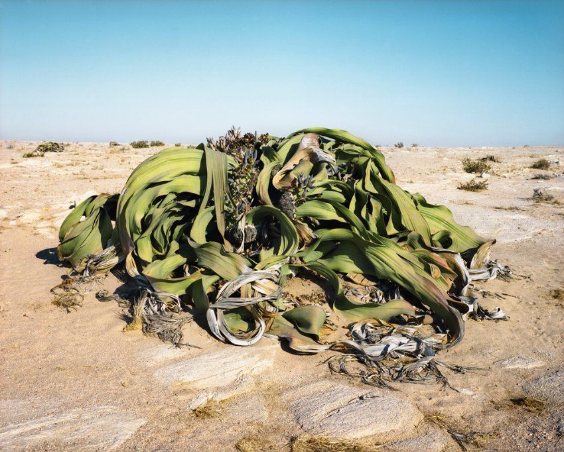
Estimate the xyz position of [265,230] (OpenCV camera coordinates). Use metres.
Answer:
(-0.12, 0.04, 3.13)

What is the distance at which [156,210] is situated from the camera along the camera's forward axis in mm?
3055

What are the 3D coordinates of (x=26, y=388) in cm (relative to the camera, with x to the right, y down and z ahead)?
(-123, 78, 206)

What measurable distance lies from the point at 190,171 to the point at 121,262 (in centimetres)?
100

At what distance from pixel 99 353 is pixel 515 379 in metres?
2.24

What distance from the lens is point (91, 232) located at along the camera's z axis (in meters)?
3.57

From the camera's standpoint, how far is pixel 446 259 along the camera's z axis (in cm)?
304

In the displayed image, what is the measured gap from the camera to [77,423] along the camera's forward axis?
5.83ft

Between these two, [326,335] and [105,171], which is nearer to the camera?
[326,335]

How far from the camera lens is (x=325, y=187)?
338 cm

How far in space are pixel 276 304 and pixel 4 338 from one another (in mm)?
1638

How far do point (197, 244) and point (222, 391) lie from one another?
1.06 m

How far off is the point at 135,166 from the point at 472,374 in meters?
10.1

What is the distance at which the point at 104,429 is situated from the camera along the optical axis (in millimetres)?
1745

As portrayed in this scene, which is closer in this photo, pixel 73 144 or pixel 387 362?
pixel 387 362

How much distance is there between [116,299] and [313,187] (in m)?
1.65

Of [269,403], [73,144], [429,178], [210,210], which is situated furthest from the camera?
[73,144]

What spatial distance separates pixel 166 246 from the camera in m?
3.12

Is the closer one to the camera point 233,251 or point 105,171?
point 233,251

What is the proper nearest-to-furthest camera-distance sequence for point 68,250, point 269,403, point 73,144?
point 269,403
point 68,250
point 73,144

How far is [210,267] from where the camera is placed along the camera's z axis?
2.77m

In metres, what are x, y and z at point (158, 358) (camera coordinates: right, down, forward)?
(-0.68, 0.73, 2.36)

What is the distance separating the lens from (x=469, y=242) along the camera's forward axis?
11.9 feet
